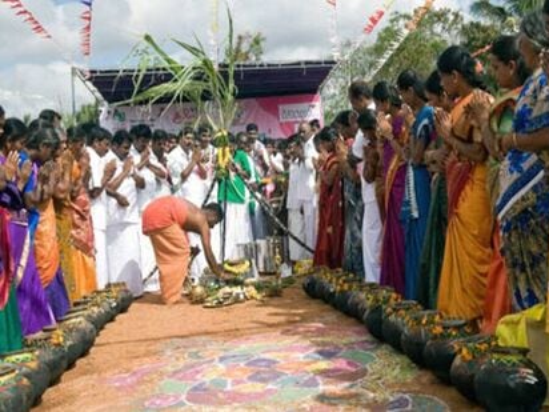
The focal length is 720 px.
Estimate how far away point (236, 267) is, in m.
8.703
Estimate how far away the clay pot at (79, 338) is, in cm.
556.8
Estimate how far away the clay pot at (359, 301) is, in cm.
634.4
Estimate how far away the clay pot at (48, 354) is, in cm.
495.3
